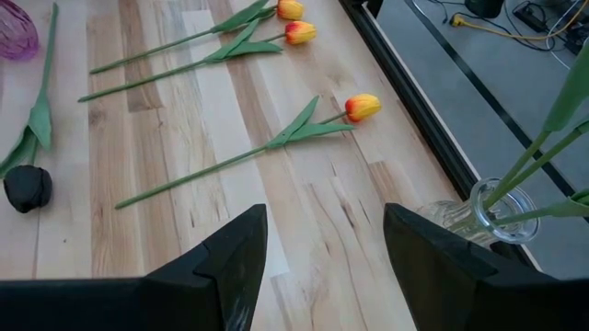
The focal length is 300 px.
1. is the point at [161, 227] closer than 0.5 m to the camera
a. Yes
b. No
a
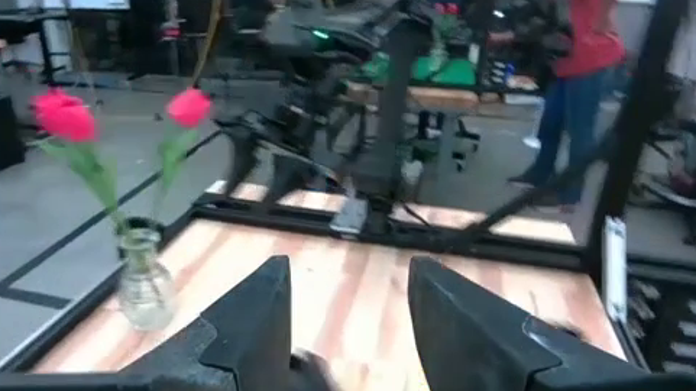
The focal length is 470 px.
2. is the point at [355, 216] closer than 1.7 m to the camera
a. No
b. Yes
b
